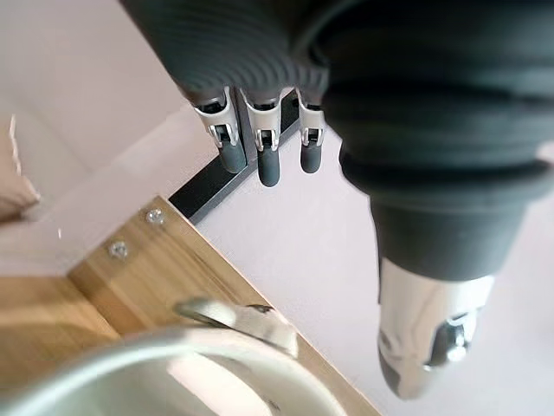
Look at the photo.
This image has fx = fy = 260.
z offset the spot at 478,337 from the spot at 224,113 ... 104 millimeters
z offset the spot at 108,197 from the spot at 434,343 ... 119 millimeters
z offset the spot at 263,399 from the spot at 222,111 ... 21 millimeters
